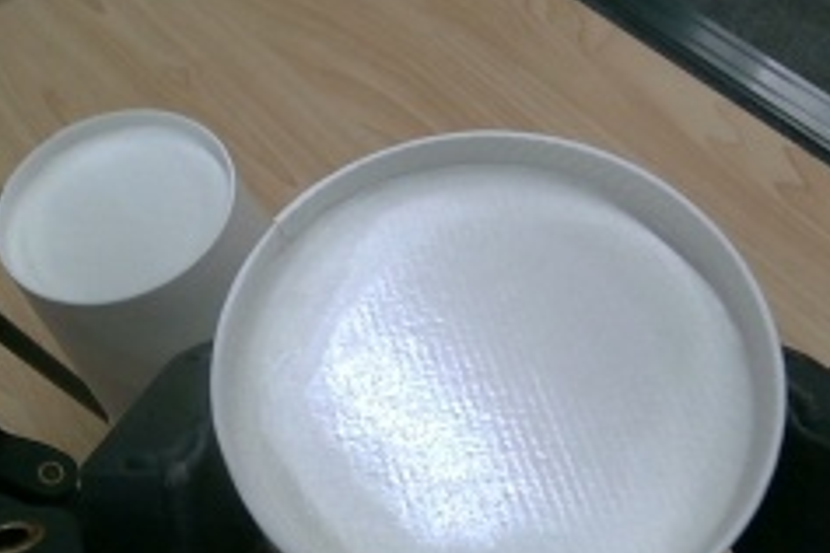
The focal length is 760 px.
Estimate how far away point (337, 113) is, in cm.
38.0
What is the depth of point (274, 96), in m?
0.388
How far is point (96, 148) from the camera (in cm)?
17.7
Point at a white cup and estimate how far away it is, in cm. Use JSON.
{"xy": [131, 222], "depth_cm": 16.6}
